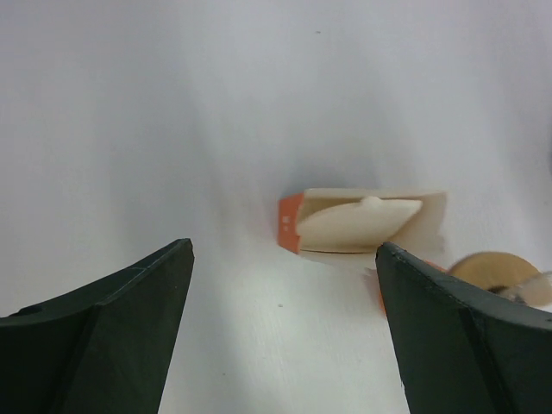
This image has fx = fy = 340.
Query: Does the camera see the point at x=78, y=29 at a greater distance than the point at x=453, y=125?
Result: nope
Query: Please report the distance between the lens and the point at x=236, y=366.
Result: It's roughly 383 millimeters from the lens.
Query: Estimate the camera's range to the point at x=262, y=285.
Result: The camera is 395 millimeters from the point at x=262, y=285.
